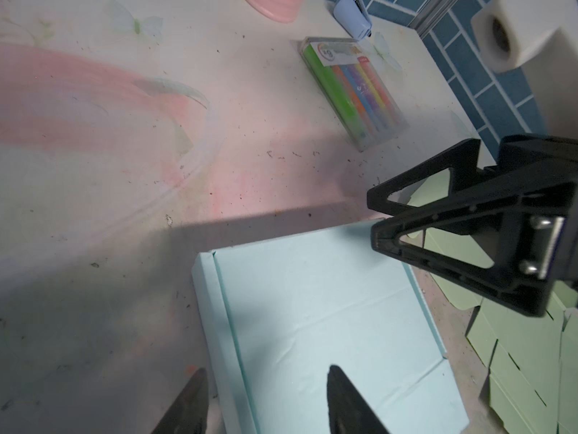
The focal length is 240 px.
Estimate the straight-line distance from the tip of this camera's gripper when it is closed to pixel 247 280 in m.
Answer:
0.045

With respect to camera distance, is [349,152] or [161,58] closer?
[161,58]

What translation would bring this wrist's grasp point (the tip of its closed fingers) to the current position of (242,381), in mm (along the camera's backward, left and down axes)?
(-14, 11, 11)

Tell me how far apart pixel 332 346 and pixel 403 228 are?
0.073 metres

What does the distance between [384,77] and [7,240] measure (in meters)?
0.478

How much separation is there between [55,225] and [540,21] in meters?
0.253

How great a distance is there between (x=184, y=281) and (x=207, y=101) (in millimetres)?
149

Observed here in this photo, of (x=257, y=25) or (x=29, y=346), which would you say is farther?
(x=257, y=25)

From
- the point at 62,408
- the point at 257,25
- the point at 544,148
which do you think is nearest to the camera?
the point at 62,408

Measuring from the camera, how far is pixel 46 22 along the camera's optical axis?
0.169 m

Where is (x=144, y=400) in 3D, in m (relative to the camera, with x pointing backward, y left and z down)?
(-0.113, 0.075, 0.089)

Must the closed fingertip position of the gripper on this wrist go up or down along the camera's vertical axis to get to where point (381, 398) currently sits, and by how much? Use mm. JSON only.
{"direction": "down", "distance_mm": 39}

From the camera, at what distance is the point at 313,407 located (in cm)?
11.5

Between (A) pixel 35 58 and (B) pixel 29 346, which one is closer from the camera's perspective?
(B) pixel 29 346

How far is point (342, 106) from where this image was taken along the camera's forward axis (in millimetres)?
301

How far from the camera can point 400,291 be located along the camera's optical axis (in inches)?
7.03

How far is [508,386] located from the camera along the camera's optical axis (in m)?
0.270

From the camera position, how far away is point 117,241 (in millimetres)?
137

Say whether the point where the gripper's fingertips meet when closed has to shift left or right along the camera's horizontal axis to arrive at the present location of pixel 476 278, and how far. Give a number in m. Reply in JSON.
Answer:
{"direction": "right", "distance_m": 0.106}

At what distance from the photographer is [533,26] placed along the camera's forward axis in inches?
5.02

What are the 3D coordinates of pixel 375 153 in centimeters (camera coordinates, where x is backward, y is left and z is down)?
(-32.1, -10.6, -7.1)

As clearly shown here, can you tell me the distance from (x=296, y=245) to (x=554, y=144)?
14.5 cm

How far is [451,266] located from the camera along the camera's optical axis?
0.450 ft

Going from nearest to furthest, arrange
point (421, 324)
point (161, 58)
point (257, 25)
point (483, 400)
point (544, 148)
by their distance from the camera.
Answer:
point (544, 148), point (421, 324), point (161, 58), point (483, 400), point (257, 25)

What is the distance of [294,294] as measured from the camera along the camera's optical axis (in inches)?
5.29

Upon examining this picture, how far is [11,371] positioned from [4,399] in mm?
10

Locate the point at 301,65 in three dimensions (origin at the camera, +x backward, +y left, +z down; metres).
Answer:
(-0.312, -0.013, -0.169)
